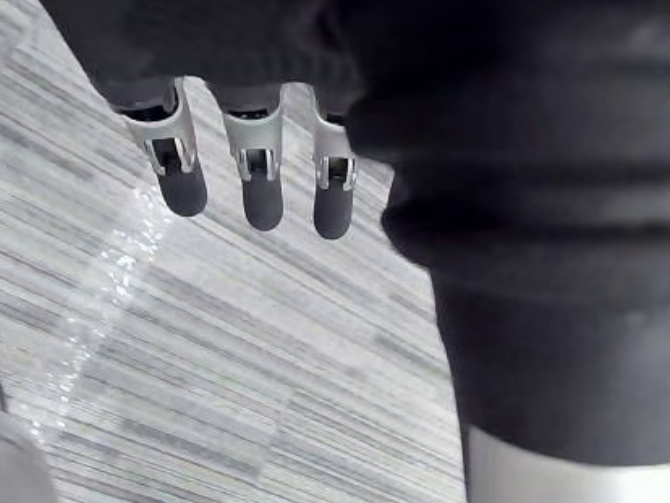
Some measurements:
The surface at [122, 388] and the surface at [534, 308] sit about 58.4cm from each other.
From the look of it, the surface at [534, 308] is 6.4cm from the camera.
Weighing the surface at [513, 448] against the surface at [122, 388] for camera distance, the nearer is the surface at [513, 448].
Between the surface at [26, 209] and the surface at [512, 245], the one closer to the camera is the surface at [512, 245].
In this image, the depth of the surface at [80, 283] is roughly 54.2cm.
The estimated depth of the surface at [296, 291] from the camera is 66.4cm.
